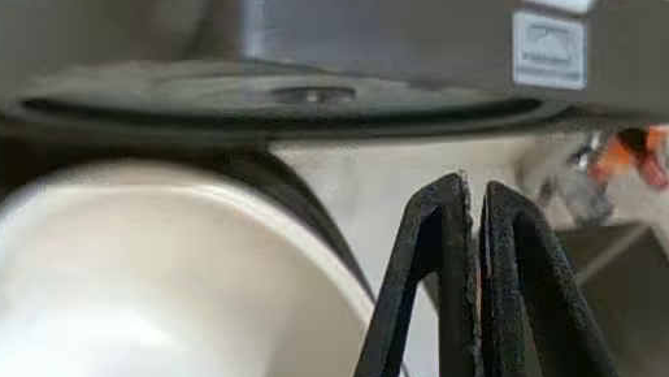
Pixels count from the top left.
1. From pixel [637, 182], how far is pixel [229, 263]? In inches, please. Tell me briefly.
A straight line from pixel [637, 182] to pixel [229, 263] would be 27.9 inches long.
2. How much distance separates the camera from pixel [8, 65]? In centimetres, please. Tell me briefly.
The z-distance from the camera to pixel [8, 65] is 56.8 centimetres.
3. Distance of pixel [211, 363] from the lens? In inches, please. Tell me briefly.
Pixel [211, 363] appears at a camera distance of 22.6 inches.
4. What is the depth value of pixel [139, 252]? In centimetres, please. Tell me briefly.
Seen from the camera, pixel [139, 252] lies at a depth of 53.1 centimetres.
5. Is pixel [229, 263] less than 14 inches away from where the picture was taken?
No
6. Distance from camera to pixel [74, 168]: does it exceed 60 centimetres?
No
